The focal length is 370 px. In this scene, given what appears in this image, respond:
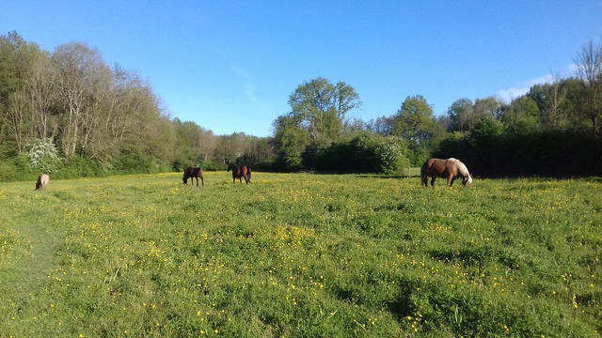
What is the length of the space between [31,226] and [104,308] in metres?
8.88

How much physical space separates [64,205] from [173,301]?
14.8 m

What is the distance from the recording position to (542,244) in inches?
340

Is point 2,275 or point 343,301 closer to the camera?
point 343,301

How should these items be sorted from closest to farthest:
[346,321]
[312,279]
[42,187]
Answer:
1. [346,321]
2. [312,279]
3. [42,187]

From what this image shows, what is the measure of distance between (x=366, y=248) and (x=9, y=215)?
14.2 meters

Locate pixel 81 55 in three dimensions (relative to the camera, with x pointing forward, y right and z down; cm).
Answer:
(5412, -3253, -1679)

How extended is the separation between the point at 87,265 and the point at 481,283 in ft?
27.5

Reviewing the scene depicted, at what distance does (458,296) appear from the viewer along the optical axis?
5.90m

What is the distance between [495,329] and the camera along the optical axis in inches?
202

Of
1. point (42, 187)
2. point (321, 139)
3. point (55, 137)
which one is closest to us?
point (42, 187)

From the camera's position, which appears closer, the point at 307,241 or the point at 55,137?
the point at 307,241

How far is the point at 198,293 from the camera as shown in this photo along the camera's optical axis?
263 inches

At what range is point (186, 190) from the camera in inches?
971

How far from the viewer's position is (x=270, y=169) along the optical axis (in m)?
73.4

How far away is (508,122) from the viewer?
154 feet

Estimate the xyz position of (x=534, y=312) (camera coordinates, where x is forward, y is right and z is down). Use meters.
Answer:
(5.43, 3.47, 2.13)

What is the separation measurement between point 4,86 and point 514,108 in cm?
8117

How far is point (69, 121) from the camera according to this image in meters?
54.7

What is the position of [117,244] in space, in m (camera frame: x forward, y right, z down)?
(10.03, -5.05, 2.08)

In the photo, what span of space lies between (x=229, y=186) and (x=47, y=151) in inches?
1500

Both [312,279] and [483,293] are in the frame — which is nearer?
[483,293]

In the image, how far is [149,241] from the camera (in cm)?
1043
